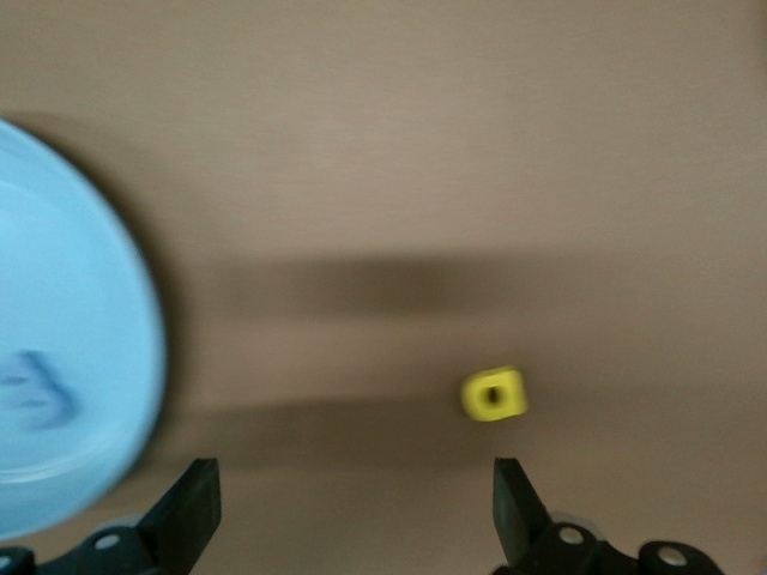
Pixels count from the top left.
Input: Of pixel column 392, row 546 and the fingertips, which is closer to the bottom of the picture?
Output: pixel column 392, row 546
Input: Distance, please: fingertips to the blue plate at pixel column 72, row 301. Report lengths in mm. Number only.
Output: 157
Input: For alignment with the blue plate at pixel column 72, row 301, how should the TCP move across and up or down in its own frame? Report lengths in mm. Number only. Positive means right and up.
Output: (-137, 54)
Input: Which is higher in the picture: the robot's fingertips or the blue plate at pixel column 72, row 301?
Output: the blue plate at pixel column 72, row 301
